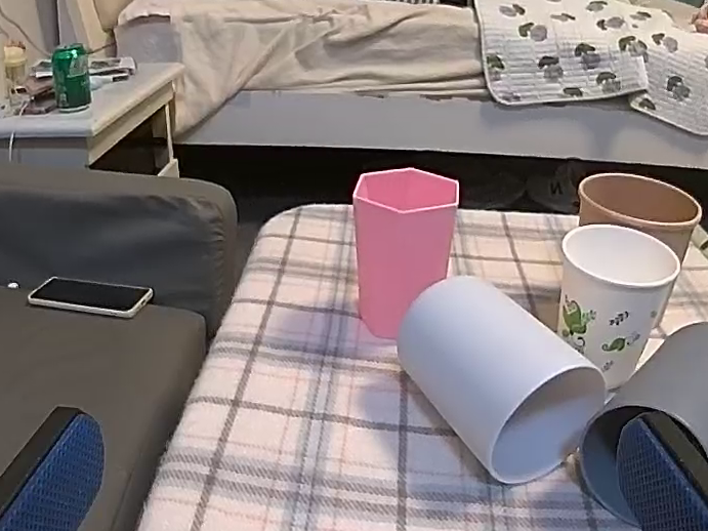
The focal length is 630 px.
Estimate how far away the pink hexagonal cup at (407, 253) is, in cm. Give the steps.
True size ~ 5.6 cm
Edges: (357, 253), (449, 253)
Apparent size = 449 - 357 = 92 px
Distance from the camera = focal length * true size / apparent size = 630 * 5.6 / 92 = 38.3 cm
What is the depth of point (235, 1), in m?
1.484
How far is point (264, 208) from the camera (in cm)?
174.4
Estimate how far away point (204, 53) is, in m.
1.436
